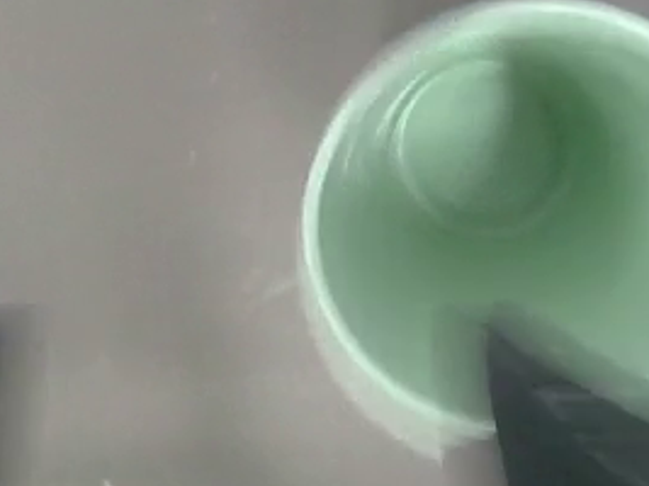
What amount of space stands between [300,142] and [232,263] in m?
0.048

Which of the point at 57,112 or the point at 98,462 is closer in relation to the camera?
the point at 57,112

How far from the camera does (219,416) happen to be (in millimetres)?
339

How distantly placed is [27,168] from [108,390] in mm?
84

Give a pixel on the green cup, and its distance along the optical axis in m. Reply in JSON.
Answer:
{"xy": [504, 164], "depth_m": 0.310}

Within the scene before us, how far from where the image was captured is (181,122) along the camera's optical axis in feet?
1.038

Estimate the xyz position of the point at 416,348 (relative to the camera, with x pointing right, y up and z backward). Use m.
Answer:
(0.019, -0.022, -0.206)

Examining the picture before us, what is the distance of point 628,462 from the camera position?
9.0cm

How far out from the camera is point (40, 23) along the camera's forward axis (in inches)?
12.33

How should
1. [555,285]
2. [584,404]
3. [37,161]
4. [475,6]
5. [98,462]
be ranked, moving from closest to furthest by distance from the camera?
[584,404], [555,285], [475,6], [37,161], [98,462]

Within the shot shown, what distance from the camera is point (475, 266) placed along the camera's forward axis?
286 mm

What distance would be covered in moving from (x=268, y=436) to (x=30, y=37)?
161 mm

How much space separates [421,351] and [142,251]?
14.9 centimetres

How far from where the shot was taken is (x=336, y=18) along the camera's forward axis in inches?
11.99

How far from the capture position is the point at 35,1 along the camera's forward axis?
312 mm

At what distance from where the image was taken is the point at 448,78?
12.02 inches

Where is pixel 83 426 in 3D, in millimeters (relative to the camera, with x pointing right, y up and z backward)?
(-88, -67, -345)
